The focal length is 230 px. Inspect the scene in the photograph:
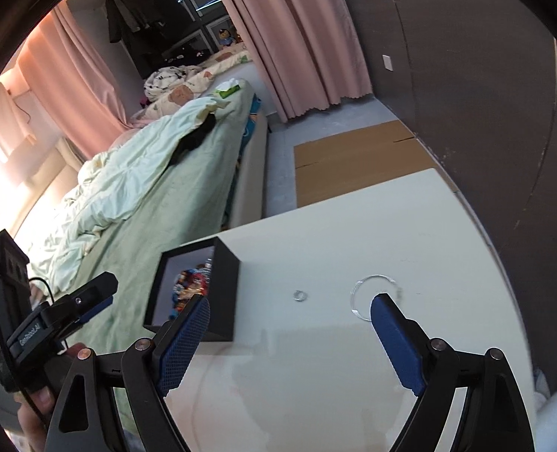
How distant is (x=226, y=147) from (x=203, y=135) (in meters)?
0.11

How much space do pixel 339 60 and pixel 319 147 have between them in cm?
67.4

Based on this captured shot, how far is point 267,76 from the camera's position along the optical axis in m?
1.27

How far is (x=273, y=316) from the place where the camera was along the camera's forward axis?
9.62 inches

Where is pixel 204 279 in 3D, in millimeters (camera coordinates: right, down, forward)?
(-94, 67, 275)

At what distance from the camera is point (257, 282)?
283 mm

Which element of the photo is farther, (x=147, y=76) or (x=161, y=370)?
(x=147, y=76)

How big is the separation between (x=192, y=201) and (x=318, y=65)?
4.313 ft

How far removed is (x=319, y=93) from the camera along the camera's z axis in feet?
4.46

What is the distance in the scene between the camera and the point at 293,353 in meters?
0.21

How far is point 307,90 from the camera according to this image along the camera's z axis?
136.8 centimetres

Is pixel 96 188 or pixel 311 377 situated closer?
pixel 311 377

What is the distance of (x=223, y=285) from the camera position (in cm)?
26.0

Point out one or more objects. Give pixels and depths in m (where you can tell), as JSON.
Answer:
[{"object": "box", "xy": [226, 281], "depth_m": 0.269}, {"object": "thin silver bangle", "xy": [375, 289]}, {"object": "small silver ring", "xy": [299, 295]}]

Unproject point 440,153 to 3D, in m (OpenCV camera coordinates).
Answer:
(0.692, -0.324, 0.780)

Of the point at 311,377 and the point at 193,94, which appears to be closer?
the point at 311,377

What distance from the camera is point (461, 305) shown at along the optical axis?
15.9 cm

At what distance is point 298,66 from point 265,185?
839mm
